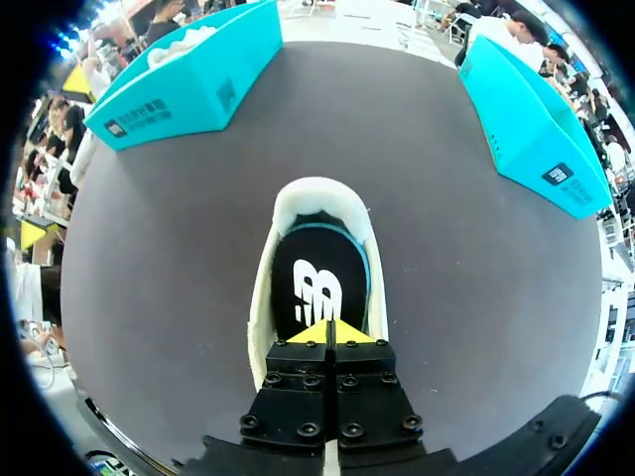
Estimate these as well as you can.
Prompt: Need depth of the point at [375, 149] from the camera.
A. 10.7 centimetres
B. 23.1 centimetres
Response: B. 23.1 centimetres

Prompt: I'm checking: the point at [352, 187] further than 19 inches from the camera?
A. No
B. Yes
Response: A. No

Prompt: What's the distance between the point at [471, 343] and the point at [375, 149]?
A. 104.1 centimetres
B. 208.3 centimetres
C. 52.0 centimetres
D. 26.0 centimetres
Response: D. 26.0 centimetres

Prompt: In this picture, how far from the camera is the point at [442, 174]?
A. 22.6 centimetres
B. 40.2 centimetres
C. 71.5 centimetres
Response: A. 22.6 centimetres

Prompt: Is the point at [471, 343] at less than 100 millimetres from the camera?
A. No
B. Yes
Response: A. No

